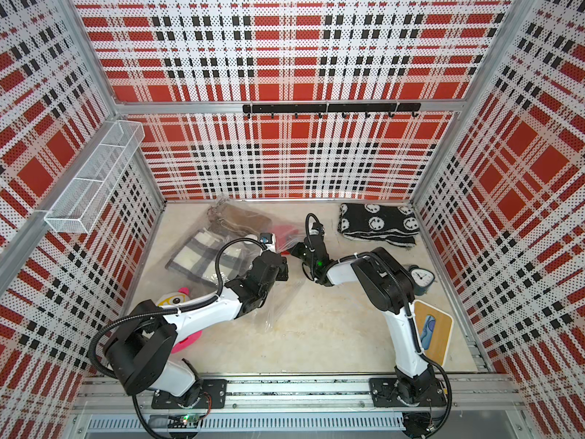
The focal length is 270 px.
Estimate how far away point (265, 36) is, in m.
0.77
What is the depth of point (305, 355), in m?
0.82
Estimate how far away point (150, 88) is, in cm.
87.4
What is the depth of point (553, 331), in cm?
65.5
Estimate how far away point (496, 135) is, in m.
0.81
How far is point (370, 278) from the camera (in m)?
0.59
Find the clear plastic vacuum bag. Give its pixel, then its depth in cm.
(232, 235), 105.4 cm
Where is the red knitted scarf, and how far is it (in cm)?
(280, 233), 90.4 cm
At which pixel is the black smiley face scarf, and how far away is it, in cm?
(398, 224), 107.7 cm
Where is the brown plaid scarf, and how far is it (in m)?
(223, 216), 1.098 m
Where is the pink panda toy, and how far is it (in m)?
(182, 294), 0.885 m
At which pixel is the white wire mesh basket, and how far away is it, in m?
(74, 212), 0.691 m
